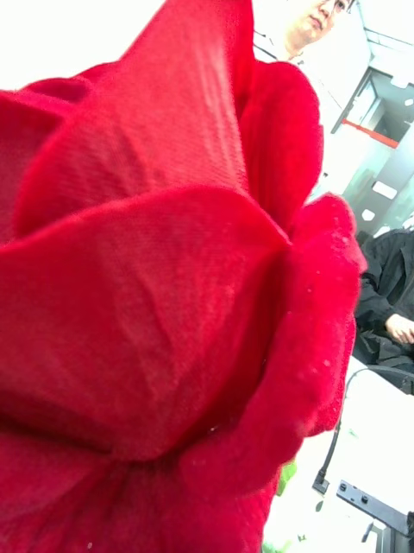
> Looking at this photo, is the spot at x=387, y=413 farther from the camera than the spot at x=384, y=181? Yes or no?
No.
> Depth reading at the spot at x=383, y=79, in m?
Close to 4.5 m.
> Give me the depth of the spot at x=384, y=448. (in m)
About 0.6 m.
